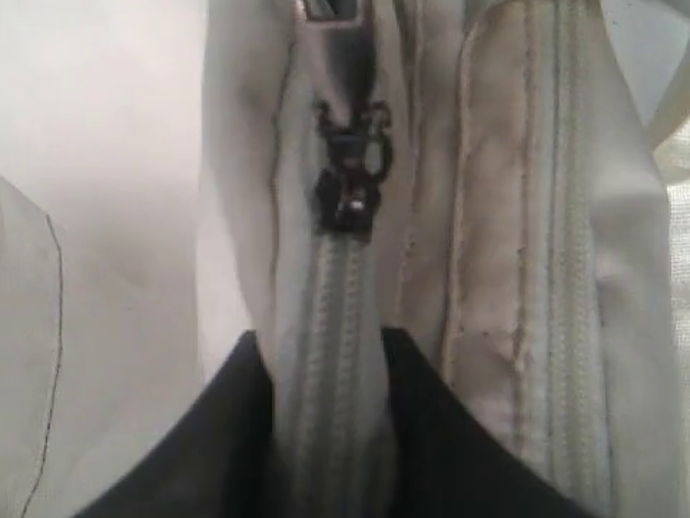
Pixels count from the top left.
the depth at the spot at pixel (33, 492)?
~257 millimeters.
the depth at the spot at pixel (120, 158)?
~194 millimeters.
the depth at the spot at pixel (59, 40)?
~168 millimeters.
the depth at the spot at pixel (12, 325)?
~280 millimeters.
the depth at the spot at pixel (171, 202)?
~203 millimeters.
